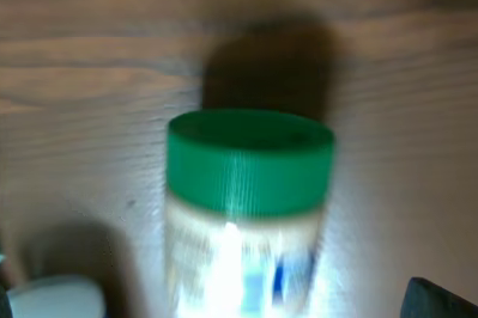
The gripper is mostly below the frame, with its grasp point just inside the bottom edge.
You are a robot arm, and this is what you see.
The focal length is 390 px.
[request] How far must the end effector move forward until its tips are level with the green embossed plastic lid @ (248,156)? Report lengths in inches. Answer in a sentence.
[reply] The forward offset of the green embossed plastic lid @ (248,156) from the gripper's fingertips along the tool axis is 1.5 in.
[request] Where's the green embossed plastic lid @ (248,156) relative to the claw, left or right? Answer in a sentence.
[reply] To reach the green embossed plastic lid @ (248,156), the hand has to go right.
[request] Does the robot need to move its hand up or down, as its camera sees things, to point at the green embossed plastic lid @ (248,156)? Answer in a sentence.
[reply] Going by the hand-eye camera, the hand must shift toward the green embossed plastic lid @ (248,156) up.
